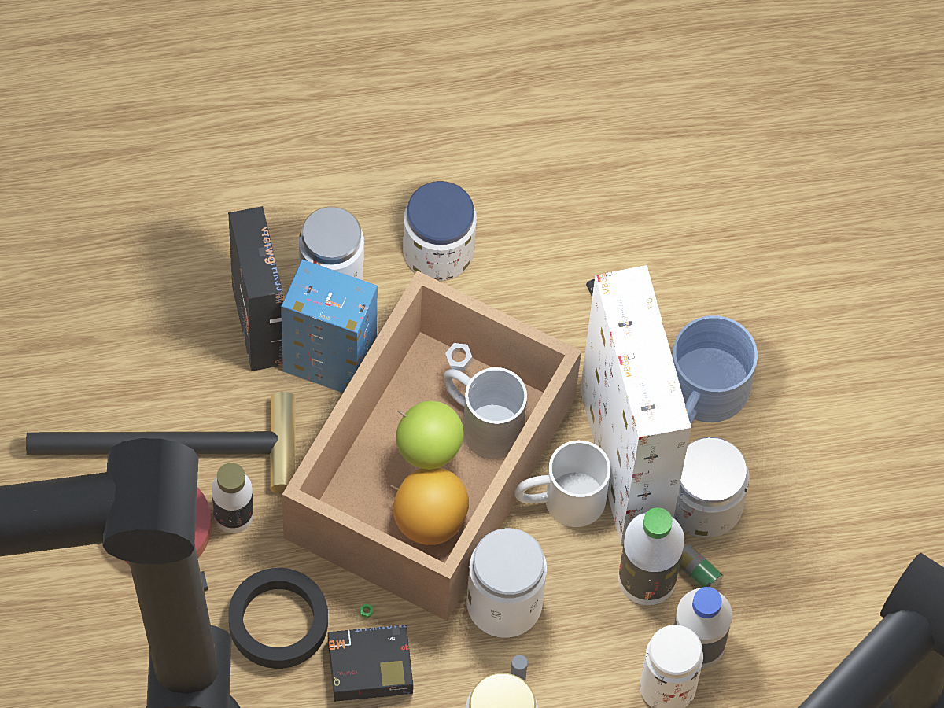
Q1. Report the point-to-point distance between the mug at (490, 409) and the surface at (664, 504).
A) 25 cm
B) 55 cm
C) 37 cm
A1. A

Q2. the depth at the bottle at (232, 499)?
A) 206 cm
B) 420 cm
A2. B

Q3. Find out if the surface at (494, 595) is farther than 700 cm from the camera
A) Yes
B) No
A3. B

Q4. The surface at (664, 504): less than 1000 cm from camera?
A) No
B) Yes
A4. B

